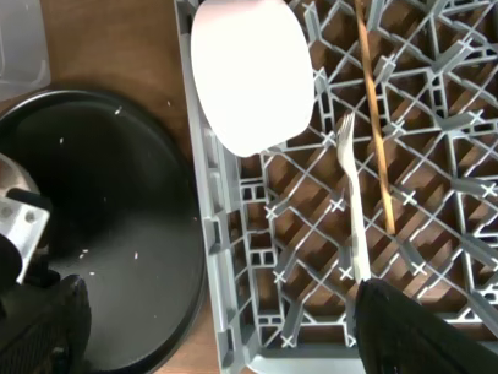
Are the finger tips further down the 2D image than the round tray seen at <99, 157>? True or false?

True.

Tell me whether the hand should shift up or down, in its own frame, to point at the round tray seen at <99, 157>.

down

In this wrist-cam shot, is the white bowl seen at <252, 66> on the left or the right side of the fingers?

right

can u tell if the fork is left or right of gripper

right

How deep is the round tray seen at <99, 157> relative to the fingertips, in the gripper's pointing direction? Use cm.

35.9

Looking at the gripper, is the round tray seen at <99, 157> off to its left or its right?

left

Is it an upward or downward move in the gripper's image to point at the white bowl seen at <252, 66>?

up

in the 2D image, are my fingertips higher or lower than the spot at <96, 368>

Higher.

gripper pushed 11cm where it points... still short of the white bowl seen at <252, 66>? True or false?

True.

